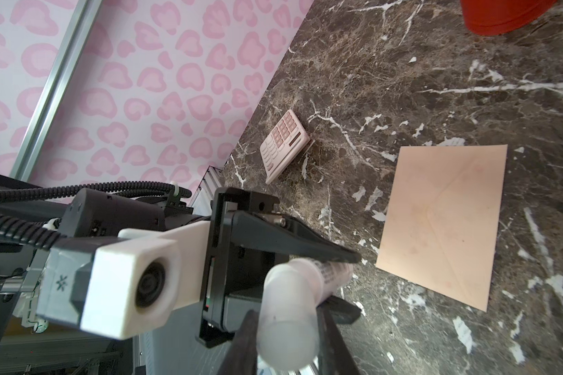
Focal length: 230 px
To move the envelope toward the middle of the image, do I slide it left or right? left
Of left or right, which half of the picture lacks the envelope? left
Subtracting the camera distance of the envelope from that of the frosted translucent plastic cap at (x=289, y=337), is the result positive or negative? negative
